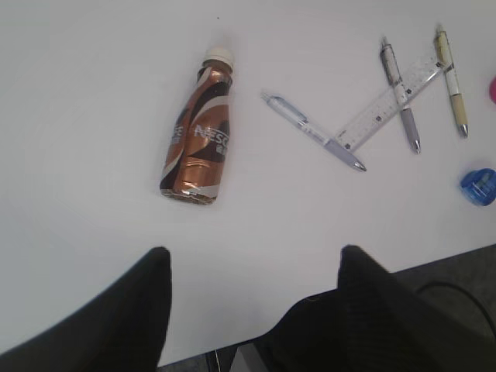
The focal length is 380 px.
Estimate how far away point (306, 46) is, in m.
0.457
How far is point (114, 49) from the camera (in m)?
0.422
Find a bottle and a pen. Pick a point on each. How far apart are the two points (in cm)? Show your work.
Bottle: pixel (194, 167), depth ≈ 35.7 cm
Pen: pixel (277, 104), depth ≈ 43.2 cm
Difference in the image plane ≈ 11.1 cm
Depth difference = 43.2 − 35.7 = 7.5 cm
Total distance = √(difference in the image plane² + depth difference²) = √(11.1² + 7.5²) = 13.4 cm
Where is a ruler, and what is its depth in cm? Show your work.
Pixel: (422, 73)
Edges: (343, 145), (437, 59)
Apparent size = √((437 − 343)² + (145 − 59)²) = 127 px
Physical size ≈ 15.9 cm
Distance from the camera = focal length × physical size ÷ apparent size = 380 × 15.9 ÷ 127 = 47.6 cm
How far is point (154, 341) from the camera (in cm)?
10.2
